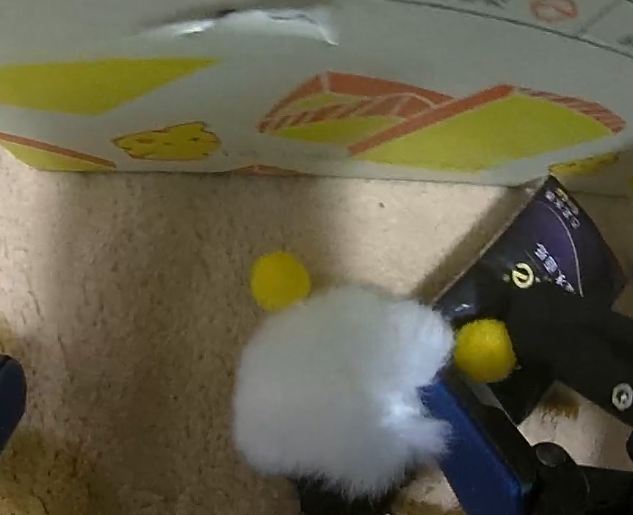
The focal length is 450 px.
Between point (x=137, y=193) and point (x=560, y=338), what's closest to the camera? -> point (x=560, y=338)
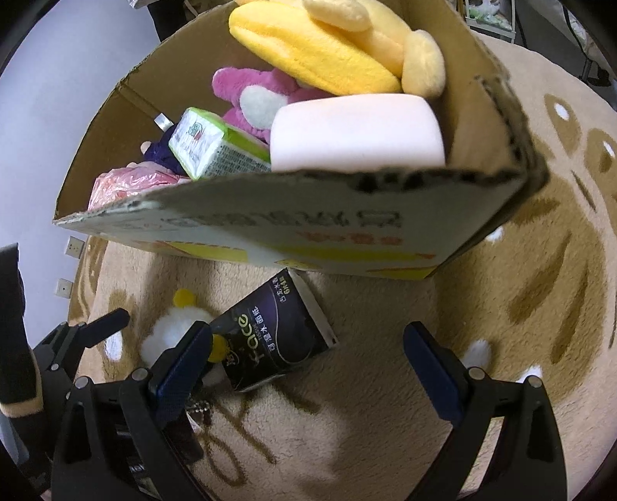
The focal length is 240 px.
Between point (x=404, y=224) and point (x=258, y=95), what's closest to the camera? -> point (x=404, y=224)
